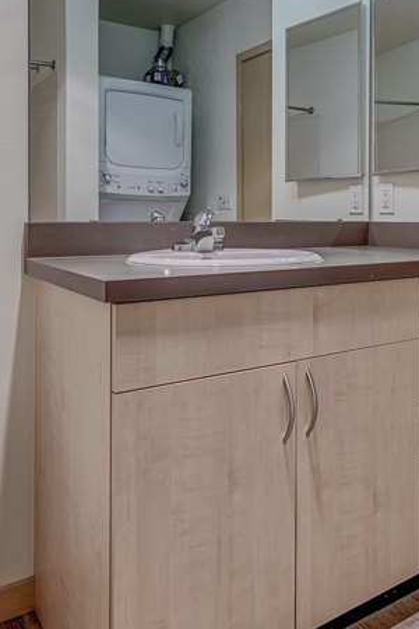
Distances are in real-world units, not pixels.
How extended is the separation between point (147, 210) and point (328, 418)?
0.76m

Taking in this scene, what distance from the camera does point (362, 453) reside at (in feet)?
4.76

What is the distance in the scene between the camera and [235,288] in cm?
117

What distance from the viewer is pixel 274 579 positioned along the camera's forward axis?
1338 mm

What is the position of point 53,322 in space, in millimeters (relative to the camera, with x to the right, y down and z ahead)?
(-356, 10, 1397)

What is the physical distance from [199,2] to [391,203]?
37.5 inches

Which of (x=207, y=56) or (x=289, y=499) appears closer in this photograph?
(x=289, y=499)

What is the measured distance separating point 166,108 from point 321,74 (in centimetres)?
64

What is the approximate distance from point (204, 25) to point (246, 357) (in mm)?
1073

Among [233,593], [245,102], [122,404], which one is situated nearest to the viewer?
[122,404]

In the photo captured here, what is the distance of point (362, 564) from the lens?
4.92 feet

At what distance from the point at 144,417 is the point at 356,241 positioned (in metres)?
1.29

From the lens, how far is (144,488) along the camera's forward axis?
114 cm

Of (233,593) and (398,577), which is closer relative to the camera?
(233,593)

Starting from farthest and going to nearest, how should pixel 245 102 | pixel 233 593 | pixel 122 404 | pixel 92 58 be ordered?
1. pixel 245 102
2. pixel 92 58
3. pixel 233 593
4. pixel 122 404

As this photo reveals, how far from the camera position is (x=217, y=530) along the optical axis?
48.7 inches

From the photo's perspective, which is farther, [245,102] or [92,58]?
[245,102]

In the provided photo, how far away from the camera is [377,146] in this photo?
6.88ft

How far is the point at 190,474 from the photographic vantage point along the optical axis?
1.18 m

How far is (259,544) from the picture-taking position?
1300mm

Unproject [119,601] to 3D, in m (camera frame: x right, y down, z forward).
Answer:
(-0.16, 0.50, 1.15)

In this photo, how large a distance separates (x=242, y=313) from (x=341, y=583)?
0.70 metres

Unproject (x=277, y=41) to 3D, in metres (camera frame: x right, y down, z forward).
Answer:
(0.22, -0.90, 1.86)
